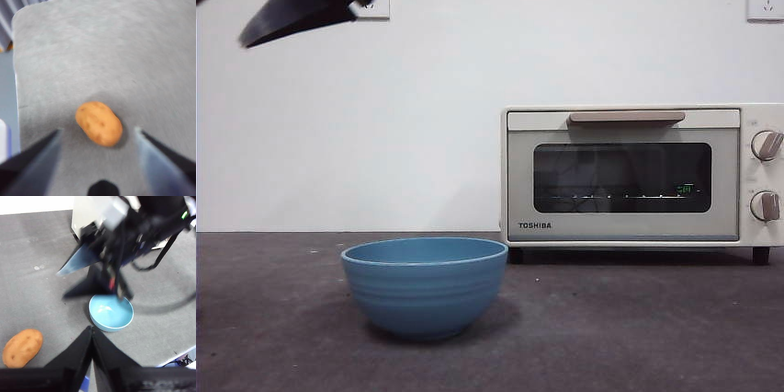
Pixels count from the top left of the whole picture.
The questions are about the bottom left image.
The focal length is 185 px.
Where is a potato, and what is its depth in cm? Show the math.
Pixel: (22, 348)
Edge pixels: (11, 337), (32, 358)
Span in the image = √((32 − 11)² + (358 − 337)²) = 30 px
Real span ≈ 6.3 cm
Depth = focal length × real span ÷ span in the image = 185 × 6.3 ÷ 30 = 38.9 cm
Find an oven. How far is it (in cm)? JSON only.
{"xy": [84, 214], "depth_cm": 62.3}
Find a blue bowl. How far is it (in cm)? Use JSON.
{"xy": [110, 312], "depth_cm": 53.7}
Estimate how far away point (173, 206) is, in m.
0.252
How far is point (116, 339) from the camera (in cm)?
49.8
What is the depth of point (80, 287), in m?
0.316
